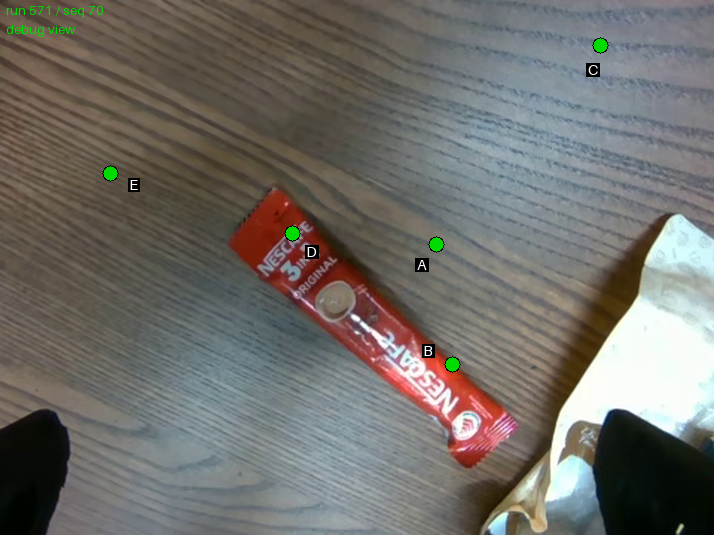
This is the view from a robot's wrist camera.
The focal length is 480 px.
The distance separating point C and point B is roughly 0.144 m.
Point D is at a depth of 0.206 m.
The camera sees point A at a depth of 0.214 m.
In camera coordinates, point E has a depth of 0.208 m.
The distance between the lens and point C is 0.191 m.
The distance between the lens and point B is 0.228 m.
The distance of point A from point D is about 0.063 m.
